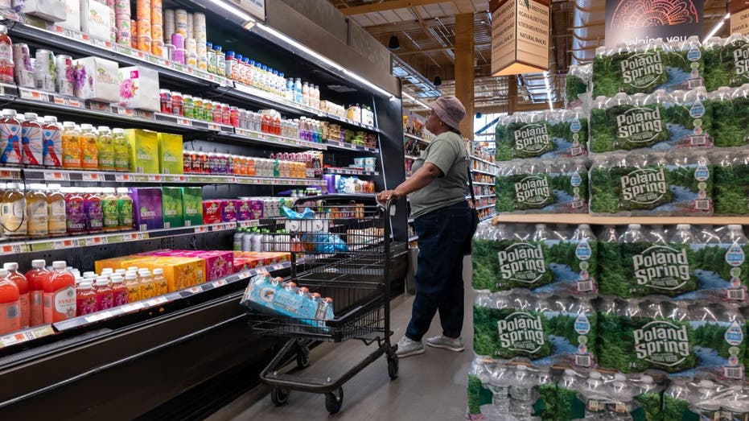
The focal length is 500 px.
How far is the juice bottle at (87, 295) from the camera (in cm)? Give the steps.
Opposite edges: (83, 278), (85, 315)
Physical size ≈ 16.0 cm
Size in pixels = √((85 − 83)² + (315 − 278)²) = 37 px
Depth = focal length × physical size / size in pixels = 500 × 16.0 / 37 = 216.2 cm
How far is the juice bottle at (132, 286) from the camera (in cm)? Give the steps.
Opposite edges: (130, 271), (135, 301)
Physical size ≈ 15.0 cm
Size in pixels = √((135 − 130)² + (301 − 271)²) = 30 px
Depth = focal length × physical size / size in pixels = 500 × 15.0 / 30 = 250.0 cm
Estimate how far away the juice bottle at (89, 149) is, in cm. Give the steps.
Opposite edges: (88, 124), (90, 169)
Physical size ≈ 21.6 cm
Size in pixels = √((90 − 88)² + (169 − 124)²) = 45 px
Depth = focal length × physical size / size in pixels = 500 × 21.6 / 45 = 240.0 cm
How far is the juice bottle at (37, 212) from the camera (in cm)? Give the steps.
Opposite edges: (36, 188), (38, 237)
Physical size ≈ 20.8 cm
Size in pixels = √((38 − 36)² + (237 − 188)²) = 49 px
Depth = focal length × physical size / size in pixels = 500 × 20.8 / 49 = 212.2 cm
